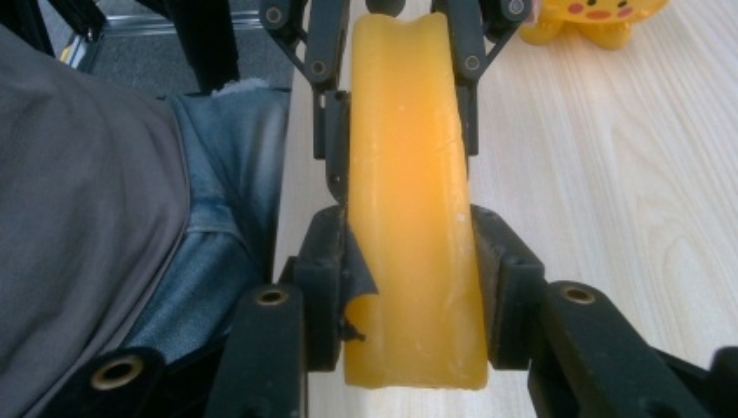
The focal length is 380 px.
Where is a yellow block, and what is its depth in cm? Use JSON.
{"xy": [418, 321], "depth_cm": 7.7}
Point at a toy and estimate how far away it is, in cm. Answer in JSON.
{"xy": [603, 18], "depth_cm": 27.0}
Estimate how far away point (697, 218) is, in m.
0.242
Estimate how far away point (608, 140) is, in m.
0.268
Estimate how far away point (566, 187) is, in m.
0.254
